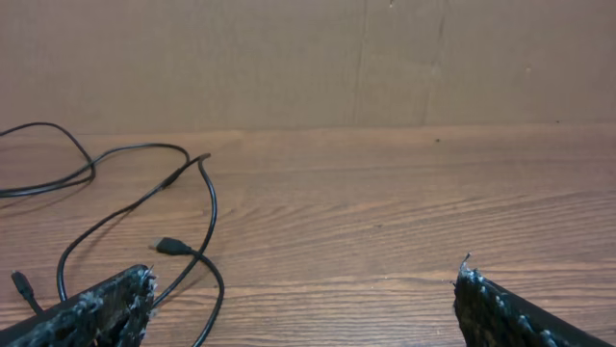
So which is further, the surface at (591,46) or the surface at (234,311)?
surface at (591,46)
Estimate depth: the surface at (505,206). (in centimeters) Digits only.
40.8
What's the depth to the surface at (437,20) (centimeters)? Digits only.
55.2
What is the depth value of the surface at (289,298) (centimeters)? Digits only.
28.6
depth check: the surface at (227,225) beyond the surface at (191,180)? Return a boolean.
False
